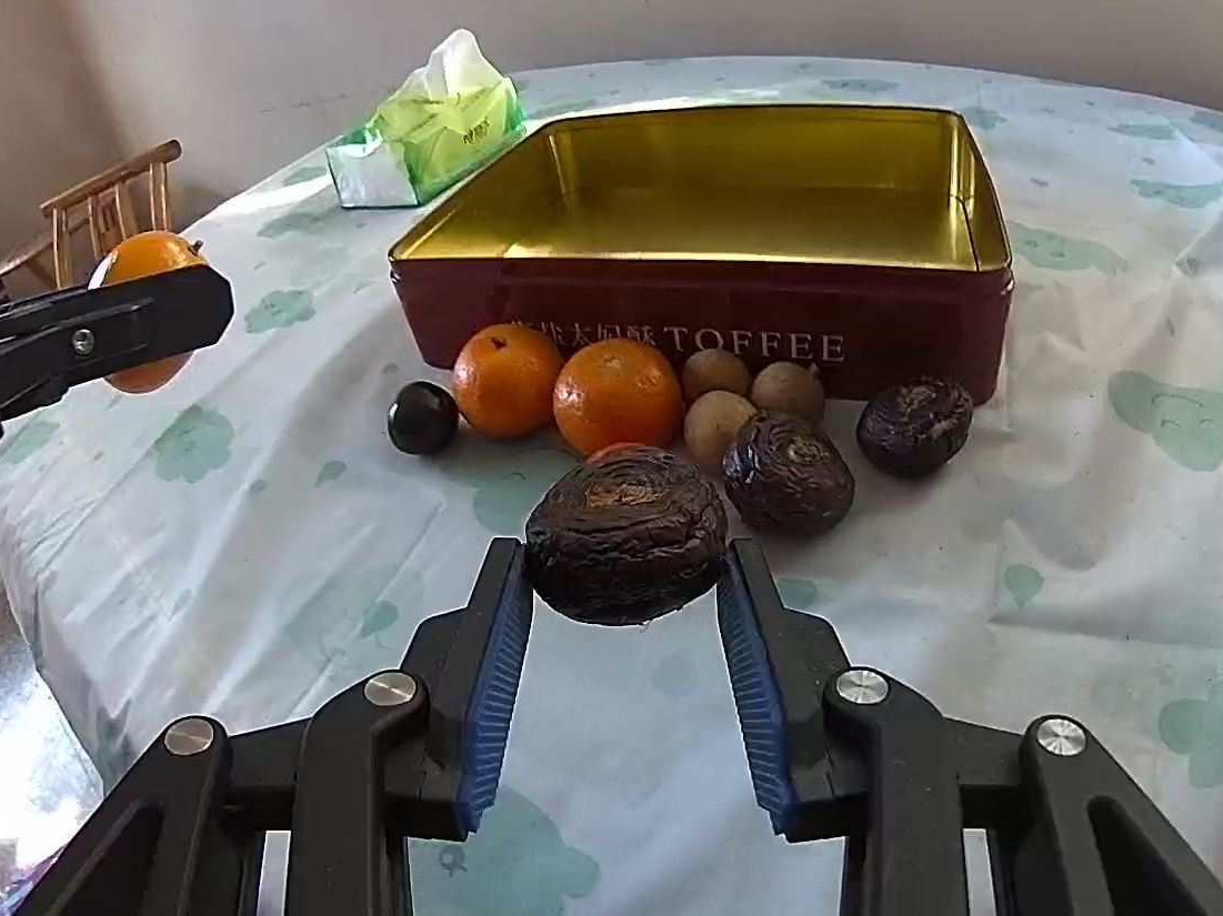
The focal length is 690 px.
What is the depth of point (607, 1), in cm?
80.2
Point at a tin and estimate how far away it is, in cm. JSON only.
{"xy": [914, 349], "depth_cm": 20.5}
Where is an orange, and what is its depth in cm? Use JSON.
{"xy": [149, 260], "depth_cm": 13.1}
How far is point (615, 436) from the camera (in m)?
0.206
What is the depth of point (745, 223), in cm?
33.8
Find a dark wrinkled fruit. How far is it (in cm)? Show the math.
Location: (623, 540)
Edge pixels: (524, 535), (727, 535)
Size in the image = 727 − 524 = 203 px
True size ≈ 3.5 cm
Depth = focal length × true size ÷ size in the image = 690 × 3.5 ÷ 203 = 11.9 cm
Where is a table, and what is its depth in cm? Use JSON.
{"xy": [1182, 628], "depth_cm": 12.7}
